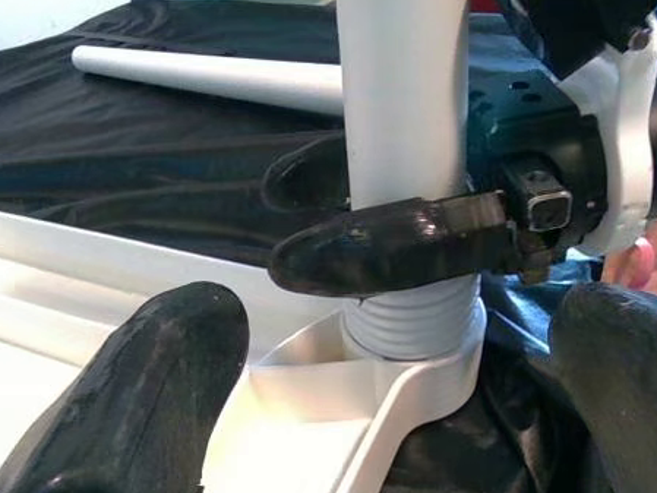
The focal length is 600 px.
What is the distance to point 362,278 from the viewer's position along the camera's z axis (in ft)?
0.557

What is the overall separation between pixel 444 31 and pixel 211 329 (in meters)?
0.109

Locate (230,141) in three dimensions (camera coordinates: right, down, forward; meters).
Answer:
(-0.069, -0.074, 0.423)

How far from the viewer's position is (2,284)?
0.952 feet

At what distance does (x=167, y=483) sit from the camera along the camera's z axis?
0.231 feet

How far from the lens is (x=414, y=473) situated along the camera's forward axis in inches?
7.84

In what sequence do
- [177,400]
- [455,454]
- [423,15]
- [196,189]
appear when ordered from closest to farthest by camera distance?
[177,400] < [423,15] < [455,454] < [196,189]

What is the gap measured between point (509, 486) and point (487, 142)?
4.53 inches

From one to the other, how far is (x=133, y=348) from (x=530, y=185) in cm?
13.1

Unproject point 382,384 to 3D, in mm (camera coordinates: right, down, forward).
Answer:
(18, 46, 197)

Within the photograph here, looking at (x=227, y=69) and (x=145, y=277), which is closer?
(x=145, y=277)

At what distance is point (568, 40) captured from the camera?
0.165 metres

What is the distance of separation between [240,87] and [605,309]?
16.26 inches

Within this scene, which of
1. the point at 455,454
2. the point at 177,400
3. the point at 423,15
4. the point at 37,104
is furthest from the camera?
the point at 37,104

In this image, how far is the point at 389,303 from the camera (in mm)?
191

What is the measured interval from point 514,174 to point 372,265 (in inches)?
2.02

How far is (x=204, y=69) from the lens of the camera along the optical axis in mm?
479

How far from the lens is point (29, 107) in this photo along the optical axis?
0.533 meters

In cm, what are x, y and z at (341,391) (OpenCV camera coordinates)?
(0.5, 4.9, 19.8)

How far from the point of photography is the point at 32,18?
0.838 metres

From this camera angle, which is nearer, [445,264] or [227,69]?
[445,264]

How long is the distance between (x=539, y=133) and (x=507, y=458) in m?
0.111

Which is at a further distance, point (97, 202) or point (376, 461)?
point (97, 202)
